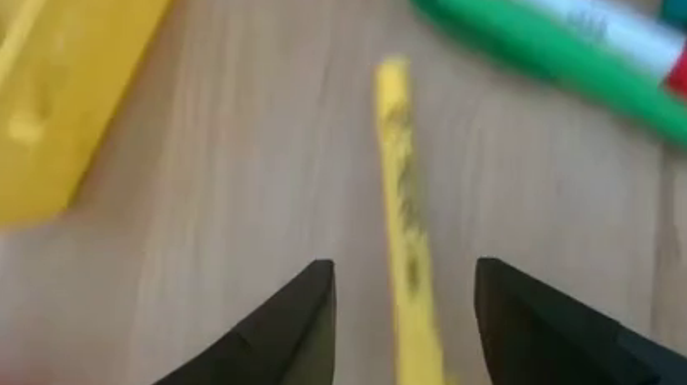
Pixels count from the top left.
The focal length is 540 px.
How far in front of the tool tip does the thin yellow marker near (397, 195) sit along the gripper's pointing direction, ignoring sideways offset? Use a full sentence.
The fingertips would draw even with the thin yellow marker near (397, 195) after a forward move of 1.5in.

